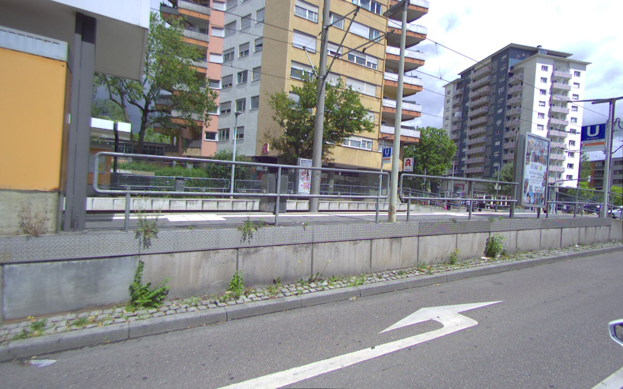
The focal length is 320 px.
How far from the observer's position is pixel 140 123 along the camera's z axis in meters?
26.3

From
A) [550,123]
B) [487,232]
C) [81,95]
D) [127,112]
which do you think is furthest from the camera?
[550,123]

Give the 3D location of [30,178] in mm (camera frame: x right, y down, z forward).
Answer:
(-2939, -187, 3311)

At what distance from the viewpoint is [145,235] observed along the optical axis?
381cm

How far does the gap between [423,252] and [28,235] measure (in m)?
6.01

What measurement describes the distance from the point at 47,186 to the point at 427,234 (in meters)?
6.01

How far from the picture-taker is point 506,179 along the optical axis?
7.91 m

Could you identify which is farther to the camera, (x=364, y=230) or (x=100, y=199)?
(x=100, y=199)

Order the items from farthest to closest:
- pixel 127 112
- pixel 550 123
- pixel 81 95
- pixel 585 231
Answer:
pixel 550 123, pixel 127 112, pixel 585 231, pixel 81 95

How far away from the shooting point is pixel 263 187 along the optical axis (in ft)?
15.2

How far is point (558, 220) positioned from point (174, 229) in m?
10.5

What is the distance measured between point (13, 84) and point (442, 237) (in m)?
6.92

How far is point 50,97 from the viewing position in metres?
3.38

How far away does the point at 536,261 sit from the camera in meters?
7.55

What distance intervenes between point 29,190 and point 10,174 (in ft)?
0.70

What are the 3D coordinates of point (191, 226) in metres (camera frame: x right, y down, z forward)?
(-1.67, 0.38, 4.37)

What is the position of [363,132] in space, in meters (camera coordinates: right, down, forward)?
(5.26, -6.54, 33.55)

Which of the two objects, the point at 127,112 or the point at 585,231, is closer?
the point at 585,231

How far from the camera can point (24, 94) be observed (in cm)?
325

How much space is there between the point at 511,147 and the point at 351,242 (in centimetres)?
582

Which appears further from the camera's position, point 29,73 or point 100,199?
point 100,199

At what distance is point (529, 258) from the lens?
731 centimetres

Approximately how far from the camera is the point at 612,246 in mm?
10043
